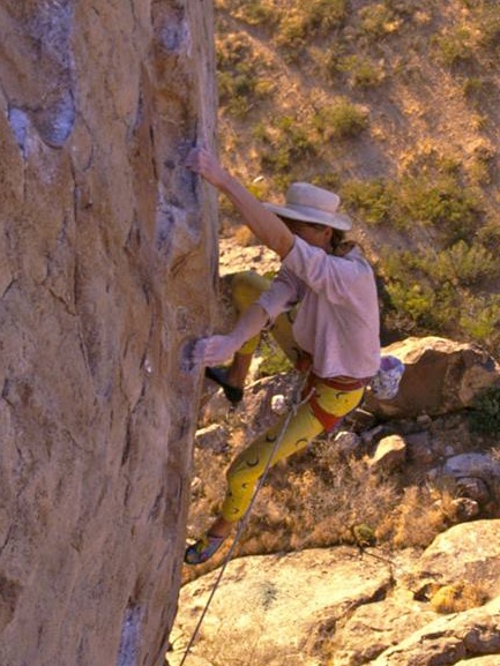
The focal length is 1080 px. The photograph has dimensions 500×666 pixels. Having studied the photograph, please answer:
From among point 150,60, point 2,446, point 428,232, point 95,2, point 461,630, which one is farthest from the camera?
point 428,232

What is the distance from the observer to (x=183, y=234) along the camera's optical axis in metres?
4.06

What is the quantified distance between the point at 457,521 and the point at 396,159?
17.1ft

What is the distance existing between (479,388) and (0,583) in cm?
945

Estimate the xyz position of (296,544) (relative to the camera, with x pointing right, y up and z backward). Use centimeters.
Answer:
(44, -202, -1033)

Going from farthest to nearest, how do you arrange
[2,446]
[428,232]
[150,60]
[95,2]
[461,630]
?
[428,232] → [461,630] → [150,60] → [95,2] → [2,446]

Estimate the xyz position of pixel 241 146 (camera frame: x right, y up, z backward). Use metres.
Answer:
(-0.11, 2.51, -14.47)

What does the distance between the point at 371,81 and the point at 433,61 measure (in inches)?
35.5

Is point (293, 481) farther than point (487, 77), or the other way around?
point (487, 77)

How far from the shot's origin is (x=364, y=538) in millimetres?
10452

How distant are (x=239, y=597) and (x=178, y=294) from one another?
5.66m

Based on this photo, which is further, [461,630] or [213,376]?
[461,630]

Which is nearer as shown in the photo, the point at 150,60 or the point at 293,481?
the point at 150,60

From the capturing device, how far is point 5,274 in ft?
9.13

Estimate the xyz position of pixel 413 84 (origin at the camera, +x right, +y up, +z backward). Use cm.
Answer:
(220, 334, -1449)

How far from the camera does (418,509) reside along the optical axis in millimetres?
10802

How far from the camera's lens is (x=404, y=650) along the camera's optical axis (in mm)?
6887

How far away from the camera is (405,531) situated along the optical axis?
1042cm

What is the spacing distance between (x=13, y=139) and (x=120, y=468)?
1.30m

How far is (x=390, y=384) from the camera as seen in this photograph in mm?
5485

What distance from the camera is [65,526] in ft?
10.6

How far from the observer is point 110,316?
3.42 metres

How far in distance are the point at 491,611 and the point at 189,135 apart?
13.9 feet
